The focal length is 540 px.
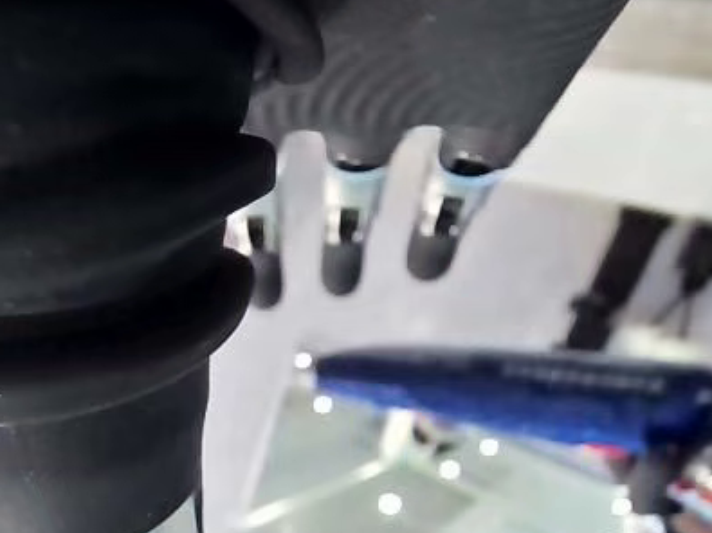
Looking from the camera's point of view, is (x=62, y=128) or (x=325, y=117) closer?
(x=62, y=128)

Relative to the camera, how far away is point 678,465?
200mm

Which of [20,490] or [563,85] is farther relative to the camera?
[563,85]

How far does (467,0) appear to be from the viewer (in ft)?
0.224

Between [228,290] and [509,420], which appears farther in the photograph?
[509,420]

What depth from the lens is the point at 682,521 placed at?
19.5 centimetres

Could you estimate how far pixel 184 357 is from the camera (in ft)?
0.200

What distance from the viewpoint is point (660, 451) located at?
0.681 feet

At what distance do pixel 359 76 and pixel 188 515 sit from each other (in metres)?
0.067

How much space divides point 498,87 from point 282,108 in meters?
0.031

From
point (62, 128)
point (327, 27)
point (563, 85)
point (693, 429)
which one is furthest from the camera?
point (693, 429)

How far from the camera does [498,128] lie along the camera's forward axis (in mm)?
94

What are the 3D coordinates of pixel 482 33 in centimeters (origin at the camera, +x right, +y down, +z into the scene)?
(1.5, -2.8, 7.3)

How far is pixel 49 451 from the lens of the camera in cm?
5.5

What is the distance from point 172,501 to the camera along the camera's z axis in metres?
0.069

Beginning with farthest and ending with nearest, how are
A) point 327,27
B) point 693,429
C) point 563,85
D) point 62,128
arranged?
1. point 693,429
2. point 563,85
3. point 327,27
4. point 62,128

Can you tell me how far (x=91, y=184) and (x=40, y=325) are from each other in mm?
16

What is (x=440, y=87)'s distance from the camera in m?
0.083

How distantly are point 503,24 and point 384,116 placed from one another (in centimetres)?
2.3

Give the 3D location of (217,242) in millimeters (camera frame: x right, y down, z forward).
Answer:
(-17, -3, 67)

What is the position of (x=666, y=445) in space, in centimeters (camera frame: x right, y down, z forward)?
(11.5, 6.7, 20.7)

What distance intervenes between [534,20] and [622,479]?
0.697 ft
